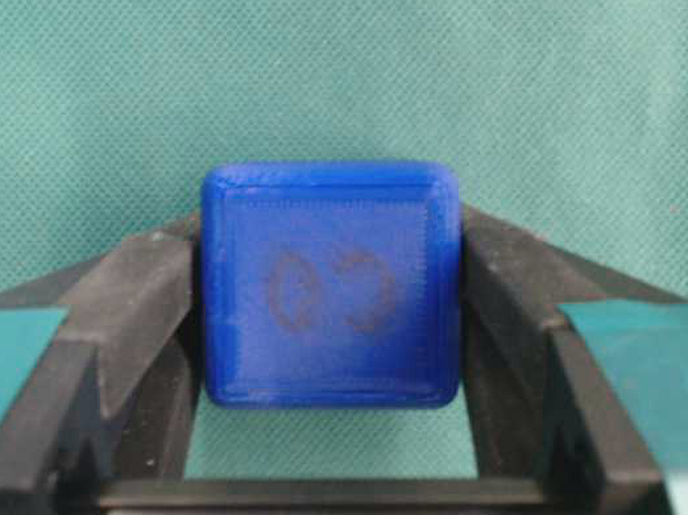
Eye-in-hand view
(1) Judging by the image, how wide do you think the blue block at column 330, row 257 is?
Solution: 40 millimeters
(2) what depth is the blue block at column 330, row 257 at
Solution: 132 millimeters
